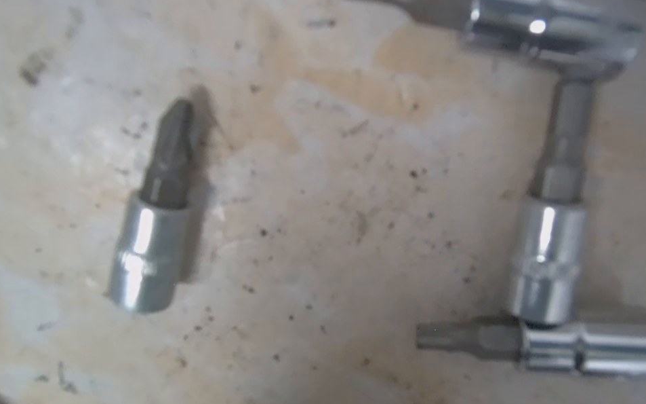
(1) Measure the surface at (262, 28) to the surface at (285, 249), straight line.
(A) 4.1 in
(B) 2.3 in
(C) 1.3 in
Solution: (C) 1.3 in
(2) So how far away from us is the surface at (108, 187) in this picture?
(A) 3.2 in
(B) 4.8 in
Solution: (A) 3.2 in
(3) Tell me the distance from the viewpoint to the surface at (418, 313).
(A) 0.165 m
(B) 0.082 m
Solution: (B) 0.082 m
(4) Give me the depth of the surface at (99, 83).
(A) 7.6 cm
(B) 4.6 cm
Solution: (A) 7.6 cm
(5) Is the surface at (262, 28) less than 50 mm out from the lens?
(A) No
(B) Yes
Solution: (A) No
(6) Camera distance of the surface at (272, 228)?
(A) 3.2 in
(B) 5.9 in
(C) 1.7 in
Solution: (A) 3.2 in
